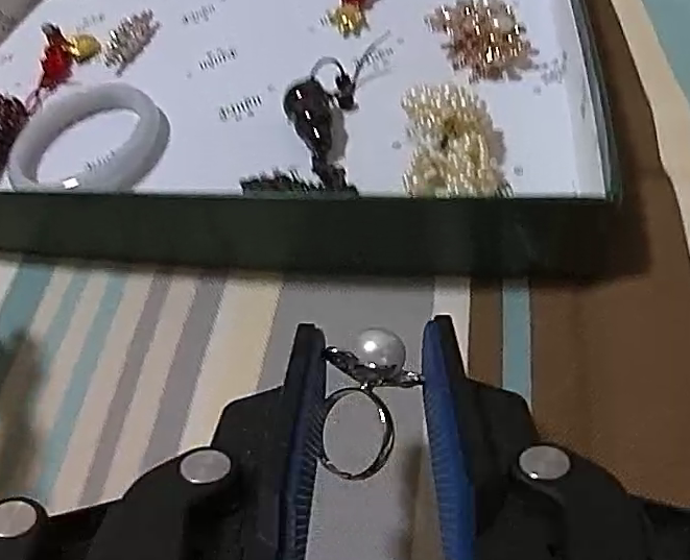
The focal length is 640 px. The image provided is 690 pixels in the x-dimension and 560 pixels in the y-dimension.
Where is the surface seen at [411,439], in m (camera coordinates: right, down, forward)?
(0.016, 0.040, 0.156)

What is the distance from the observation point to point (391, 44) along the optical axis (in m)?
0.256

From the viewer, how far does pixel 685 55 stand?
0.224 metres

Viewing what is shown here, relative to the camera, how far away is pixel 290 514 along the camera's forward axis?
75 millimetres

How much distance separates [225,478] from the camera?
77 mm

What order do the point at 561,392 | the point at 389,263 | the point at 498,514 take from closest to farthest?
1. the point at 498,514
2. the point at 561,392
3. the point at 389,263

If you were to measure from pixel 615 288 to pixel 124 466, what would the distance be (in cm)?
14.4

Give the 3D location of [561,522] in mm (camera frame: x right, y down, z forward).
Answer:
(25, 29, 69)

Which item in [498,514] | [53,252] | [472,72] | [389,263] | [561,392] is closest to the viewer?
[498,514]

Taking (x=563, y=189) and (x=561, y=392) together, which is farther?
(x=563, y=189)

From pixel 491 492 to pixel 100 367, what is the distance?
14.2cm

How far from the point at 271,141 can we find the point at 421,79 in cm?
6.3

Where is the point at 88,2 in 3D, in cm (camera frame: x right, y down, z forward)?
(-15.7, -16.1, 33.5)

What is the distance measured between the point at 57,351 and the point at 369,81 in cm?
15.4

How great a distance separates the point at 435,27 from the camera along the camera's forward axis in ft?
0.849

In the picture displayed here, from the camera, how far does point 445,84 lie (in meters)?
0.235

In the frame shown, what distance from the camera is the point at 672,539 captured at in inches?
2.55

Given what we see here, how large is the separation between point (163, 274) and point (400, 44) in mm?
138

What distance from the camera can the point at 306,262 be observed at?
18.7cm

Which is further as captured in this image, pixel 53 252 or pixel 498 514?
pixel 53 252

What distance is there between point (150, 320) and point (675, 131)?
18.8 cm

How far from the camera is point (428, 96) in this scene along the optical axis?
208 millimetres

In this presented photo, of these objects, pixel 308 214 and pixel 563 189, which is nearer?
pixel 308 214
